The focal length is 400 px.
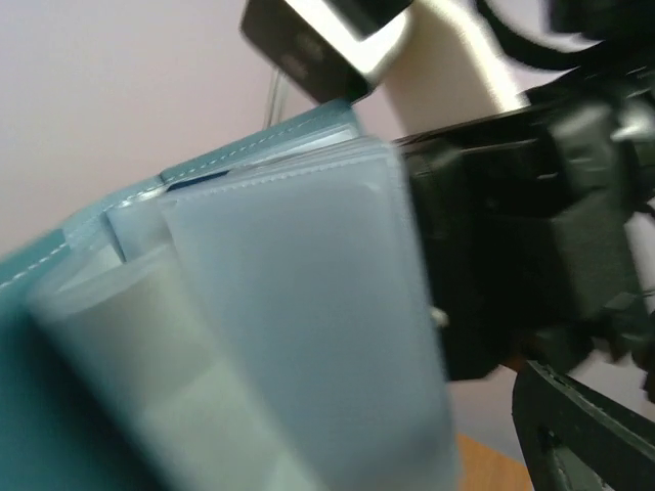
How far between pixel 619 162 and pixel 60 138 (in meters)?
0.629

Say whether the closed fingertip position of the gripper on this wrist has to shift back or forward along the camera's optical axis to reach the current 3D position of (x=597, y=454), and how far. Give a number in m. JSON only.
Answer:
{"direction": "back", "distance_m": 0.029}

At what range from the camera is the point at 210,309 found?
0.076 meters

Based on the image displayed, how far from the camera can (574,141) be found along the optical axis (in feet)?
0.287

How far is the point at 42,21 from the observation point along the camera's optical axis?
1.602 feet

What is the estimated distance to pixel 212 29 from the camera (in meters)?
0.703

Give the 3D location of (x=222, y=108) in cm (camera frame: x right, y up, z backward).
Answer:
(-19.8, 26.0, -77.7)

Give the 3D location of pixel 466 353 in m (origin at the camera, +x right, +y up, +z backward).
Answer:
(0.039, -0.030, -0.109)

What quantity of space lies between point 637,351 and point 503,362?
0.031 metres

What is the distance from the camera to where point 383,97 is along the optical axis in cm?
79.1

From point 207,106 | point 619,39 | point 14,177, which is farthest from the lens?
point 207,106

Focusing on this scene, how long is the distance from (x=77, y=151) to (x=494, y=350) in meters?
0.626

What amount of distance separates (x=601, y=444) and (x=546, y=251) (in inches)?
1.64

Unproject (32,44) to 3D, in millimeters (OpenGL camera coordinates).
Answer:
(-357, 242, -486)

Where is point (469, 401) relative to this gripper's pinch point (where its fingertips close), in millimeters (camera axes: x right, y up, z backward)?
(280, -274, -675)

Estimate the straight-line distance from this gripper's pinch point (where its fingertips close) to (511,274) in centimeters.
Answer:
5.4

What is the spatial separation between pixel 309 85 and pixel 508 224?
7.6 centimetres

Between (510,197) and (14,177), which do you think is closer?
(510,197)

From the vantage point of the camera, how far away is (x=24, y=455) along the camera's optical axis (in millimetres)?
61

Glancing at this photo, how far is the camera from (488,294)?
0.355ft

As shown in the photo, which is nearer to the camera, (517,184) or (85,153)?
(517,184)

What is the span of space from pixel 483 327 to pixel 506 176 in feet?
0.134

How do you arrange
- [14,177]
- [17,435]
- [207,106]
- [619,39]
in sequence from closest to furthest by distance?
[17,435], [619,39], [14,177], [207,106]

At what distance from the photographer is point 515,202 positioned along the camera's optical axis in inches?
3.88

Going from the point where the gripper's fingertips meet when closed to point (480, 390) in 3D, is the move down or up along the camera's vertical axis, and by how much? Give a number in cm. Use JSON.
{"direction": "down", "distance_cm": 24.7}

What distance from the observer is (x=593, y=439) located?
0.220 feet

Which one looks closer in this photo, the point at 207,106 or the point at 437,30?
the point at 437,30
